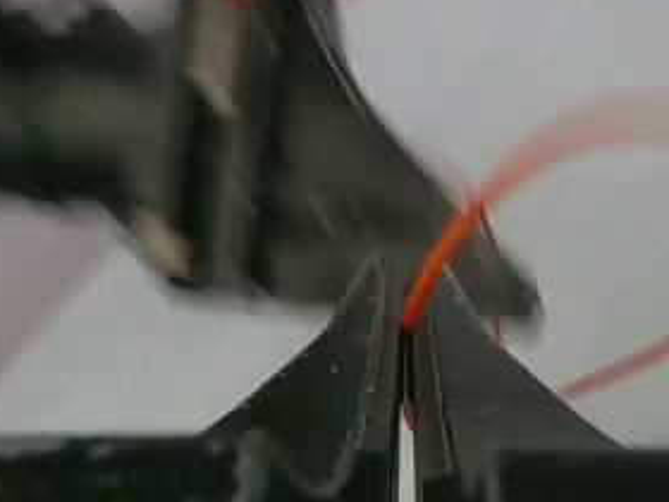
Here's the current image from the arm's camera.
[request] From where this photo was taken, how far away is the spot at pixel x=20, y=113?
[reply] ~25.2 centimeters
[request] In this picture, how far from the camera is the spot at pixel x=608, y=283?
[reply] ~56.9 centimeters
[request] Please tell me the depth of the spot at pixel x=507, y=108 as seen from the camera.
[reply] ~68.0 centimeters
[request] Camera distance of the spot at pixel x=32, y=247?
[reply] ~79.4 centimeters
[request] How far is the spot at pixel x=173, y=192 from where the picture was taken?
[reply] ~23.3 centimeters
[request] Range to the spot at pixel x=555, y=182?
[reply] ~62.5 centimeters
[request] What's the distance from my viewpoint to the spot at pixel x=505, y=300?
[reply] ~24.4 centimeters
